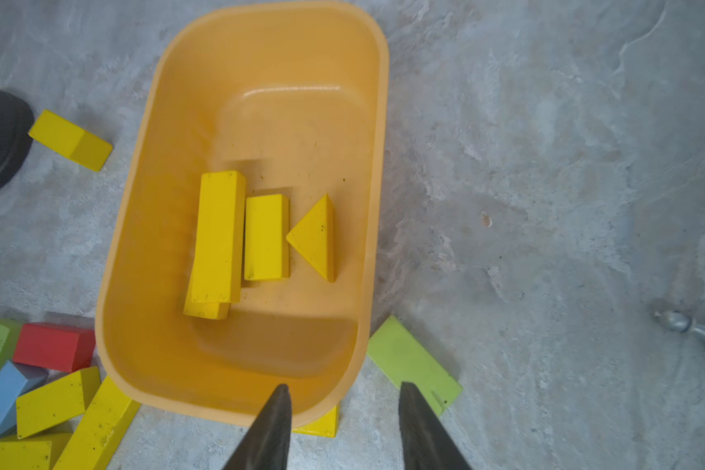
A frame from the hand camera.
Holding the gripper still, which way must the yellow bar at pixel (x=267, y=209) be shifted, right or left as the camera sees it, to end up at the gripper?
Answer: right
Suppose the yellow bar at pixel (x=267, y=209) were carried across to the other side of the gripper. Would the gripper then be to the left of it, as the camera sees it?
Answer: yes
